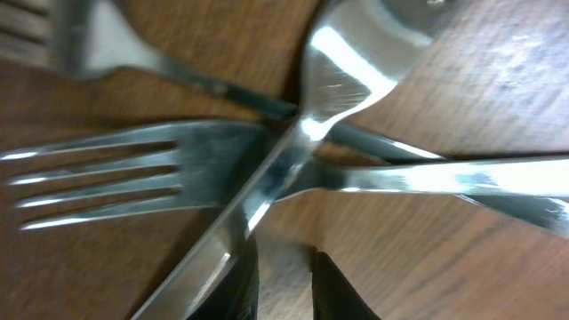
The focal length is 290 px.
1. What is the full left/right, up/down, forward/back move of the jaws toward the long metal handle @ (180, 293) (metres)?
0.035 m left, 0.013 m down, 0.001 m back.
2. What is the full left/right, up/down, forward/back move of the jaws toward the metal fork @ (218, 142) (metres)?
0.018 m left, 0.042 m up, 0.003 m forward.
